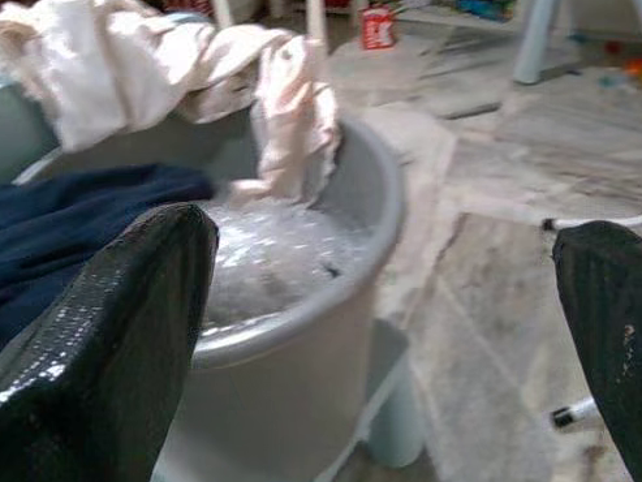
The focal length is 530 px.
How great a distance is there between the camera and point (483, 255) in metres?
1.117

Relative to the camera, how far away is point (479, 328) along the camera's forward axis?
38.79 inches

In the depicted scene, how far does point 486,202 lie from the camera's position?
4.054 feet

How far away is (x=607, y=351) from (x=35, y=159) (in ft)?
1.666

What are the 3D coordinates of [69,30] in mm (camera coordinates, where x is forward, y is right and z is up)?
(443, -207, 174)

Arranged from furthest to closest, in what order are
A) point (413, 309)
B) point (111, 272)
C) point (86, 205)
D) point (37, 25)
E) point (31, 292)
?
point (413, 309) → point (37, 25) → point (86, 205) → point (31, 292) → point (111, 272)

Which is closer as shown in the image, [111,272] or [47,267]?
[111,272]

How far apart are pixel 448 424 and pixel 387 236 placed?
0.613m

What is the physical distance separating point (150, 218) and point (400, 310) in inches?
38.17

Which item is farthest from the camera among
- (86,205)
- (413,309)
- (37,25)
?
(413,309)

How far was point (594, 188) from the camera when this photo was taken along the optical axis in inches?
49.10

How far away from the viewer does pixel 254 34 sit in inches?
19.81

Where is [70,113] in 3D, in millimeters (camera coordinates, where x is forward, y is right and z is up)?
(461, -213, 109)

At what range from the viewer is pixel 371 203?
1.483 ft

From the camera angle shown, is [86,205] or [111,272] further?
[86,205]

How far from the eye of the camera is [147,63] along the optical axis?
46.3 centimetres

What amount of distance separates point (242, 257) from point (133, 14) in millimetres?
273

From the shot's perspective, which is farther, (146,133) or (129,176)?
(146,133)

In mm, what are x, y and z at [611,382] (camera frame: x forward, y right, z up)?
(81, 45, -22)

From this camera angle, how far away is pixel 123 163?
19.79 inches

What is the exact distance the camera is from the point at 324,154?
49.0cm

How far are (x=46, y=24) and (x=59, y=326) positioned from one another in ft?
1.545
